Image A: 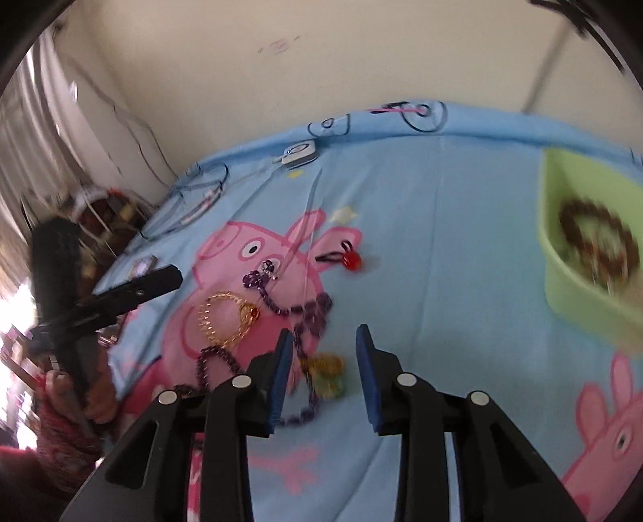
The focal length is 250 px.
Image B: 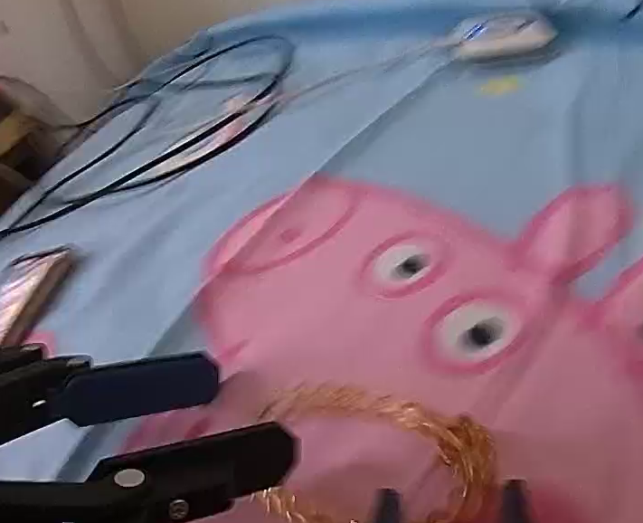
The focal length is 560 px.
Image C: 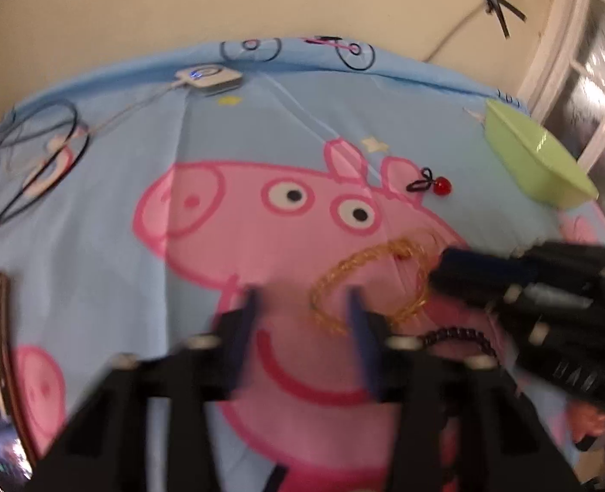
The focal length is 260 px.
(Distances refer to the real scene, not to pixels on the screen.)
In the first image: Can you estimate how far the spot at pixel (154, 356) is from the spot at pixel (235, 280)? 12.6 centimetres
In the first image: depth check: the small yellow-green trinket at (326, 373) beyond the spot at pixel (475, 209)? No
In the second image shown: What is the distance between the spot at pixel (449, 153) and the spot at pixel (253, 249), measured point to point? 9.8 centimetres
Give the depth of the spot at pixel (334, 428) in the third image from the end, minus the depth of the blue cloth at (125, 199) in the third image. -2.9 centimetres
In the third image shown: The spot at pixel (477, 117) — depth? 33.0 centimetres
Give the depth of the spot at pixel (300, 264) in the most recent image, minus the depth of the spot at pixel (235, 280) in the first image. -9.1 centimetres
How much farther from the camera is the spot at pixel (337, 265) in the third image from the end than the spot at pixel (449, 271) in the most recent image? 7.7 centimetres
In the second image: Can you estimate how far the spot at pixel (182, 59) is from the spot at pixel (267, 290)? 47.7 centimetres
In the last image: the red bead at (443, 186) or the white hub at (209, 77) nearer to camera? The red bead
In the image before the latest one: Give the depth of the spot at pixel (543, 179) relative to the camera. 20.9 centimetres
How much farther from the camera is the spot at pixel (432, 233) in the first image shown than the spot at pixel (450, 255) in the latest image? 5.4 centimetres
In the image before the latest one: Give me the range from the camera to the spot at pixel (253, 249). 24.4 centimetres
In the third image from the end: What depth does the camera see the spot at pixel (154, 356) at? 20.6 centimetres
